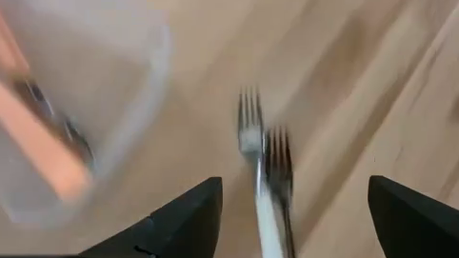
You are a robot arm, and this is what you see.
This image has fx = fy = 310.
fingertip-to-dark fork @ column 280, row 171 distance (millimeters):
167
